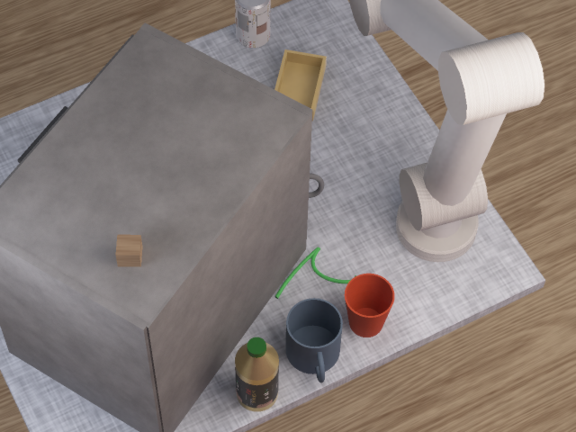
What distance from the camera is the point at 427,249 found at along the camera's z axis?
2532 mm

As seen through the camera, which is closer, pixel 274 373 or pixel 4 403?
pixel 274 373

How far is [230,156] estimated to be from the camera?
7.148 feet

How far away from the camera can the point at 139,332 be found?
2040 mm

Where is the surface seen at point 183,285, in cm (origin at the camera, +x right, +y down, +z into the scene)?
(-14.8, 9.9, 207.3)

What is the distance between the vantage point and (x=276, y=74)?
276.8 centimetres

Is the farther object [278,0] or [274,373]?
[278,0]

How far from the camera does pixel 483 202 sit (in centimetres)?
246.2

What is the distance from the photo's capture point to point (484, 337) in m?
3.508

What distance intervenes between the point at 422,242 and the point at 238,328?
1.182 feet

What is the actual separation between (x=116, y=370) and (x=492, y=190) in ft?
5.660

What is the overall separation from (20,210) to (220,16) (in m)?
1.972

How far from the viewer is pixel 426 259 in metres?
2.554

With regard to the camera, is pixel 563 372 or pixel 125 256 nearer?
pixel 125 256

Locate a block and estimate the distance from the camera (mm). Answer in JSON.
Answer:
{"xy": [129, 250], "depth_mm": 2053}

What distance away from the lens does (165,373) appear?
7.204ft

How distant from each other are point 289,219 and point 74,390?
0.453m

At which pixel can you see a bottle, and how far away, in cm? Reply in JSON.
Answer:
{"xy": [256, 375], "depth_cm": 230.0}

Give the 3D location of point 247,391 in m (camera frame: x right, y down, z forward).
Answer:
(-0.066, 0.282, 2.349)
